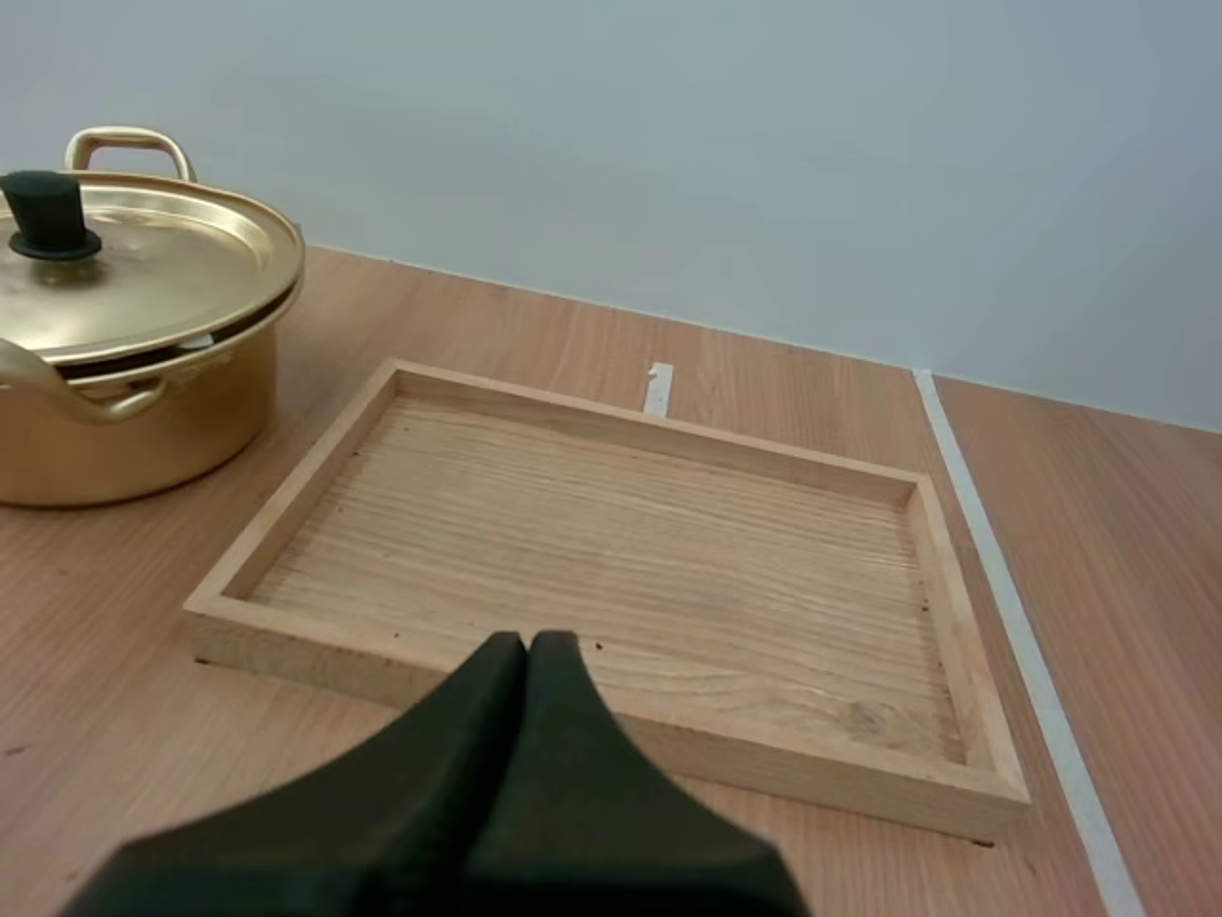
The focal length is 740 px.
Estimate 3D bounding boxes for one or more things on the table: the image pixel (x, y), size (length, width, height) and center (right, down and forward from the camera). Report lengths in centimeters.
1. wooden tray: [758, 616]; [25.5, 15.7, 2.4]; [0.7, 3.9, 28.5] cm

